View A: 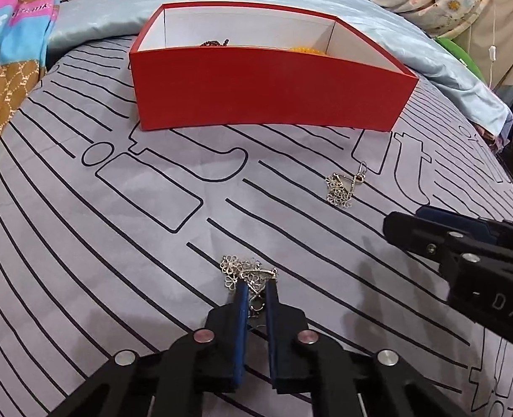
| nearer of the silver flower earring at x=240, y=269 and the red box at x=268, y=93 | the silver flower earring |
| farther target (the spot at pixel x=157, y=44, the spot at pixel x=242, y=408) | the spot at pixel x=157, y=44 |
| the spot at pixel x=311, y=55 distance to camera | 14.9cm |
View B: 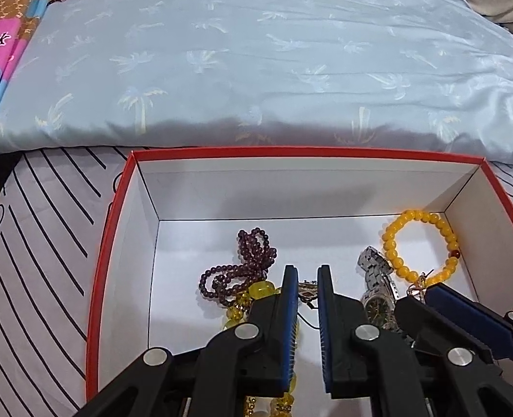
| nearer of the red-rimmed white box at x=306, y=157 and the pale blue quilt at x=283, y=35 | the red-rimmed white box |
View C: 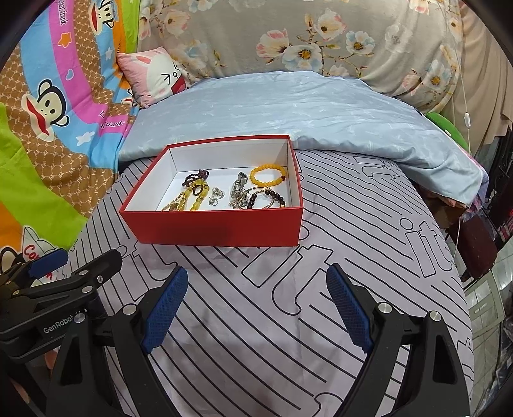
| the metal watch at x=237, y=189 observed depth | 31.2cm |
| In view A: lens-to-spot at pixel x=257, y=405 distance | 9.4cm |
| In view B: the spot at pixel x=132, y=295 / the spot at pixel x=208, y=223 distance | 7.5cm |
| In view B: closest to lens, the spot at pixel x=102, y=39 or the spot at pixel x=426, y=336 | the spot at pixel x=426, y=336 |
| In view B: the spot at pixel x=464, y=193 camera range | 18.5cm |
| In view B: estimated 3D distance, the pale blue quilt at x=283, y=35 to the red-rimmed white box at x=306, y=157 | 22.2cm |
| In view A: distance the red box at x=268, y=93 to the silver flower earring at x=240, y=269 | 12.3cm |
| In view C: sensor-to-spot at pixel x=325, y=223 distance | 26.2cm |
